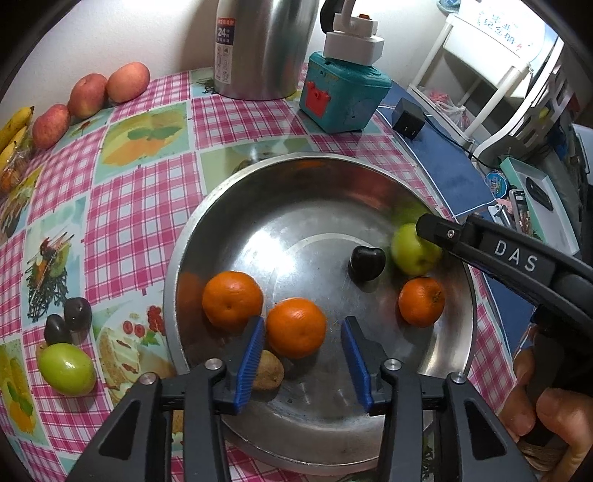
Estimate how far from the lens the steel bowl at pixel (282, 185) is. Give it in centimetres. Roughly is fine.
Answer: 17 cm.
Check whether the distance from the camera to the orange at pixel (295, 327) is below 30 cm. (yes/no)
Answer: Yes.
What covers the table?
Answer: A pink and white checked tablecloth with fruit pictures covers it.
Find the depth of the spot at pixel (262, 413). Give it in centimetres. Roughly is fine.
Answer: 12 cm.
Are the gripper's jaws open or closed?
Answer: Open
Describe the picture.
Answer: A hand-held gripper with blue-tipped jaws reaches over a metal bowl of fruit on a checked tablecloth, with more fruit lying around it.
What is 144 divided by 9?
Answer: 144 divided by 9 is 16.
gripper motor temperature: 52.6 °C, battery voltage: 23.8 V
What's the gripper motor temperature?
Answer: 52.6 °C
